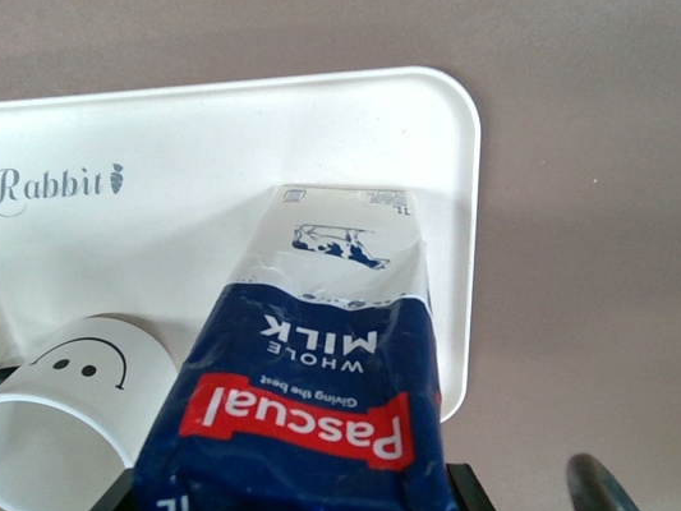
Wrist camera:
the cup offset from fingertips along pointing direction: 132 mm
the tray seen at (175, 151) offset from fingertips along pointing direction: 117 mm
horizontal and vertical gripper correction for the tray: left: 72 mm, then up: 123 mm
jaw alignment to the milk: right: 7 mm, then up: 35 mm
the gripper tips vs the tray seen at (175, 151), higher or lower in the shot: lower
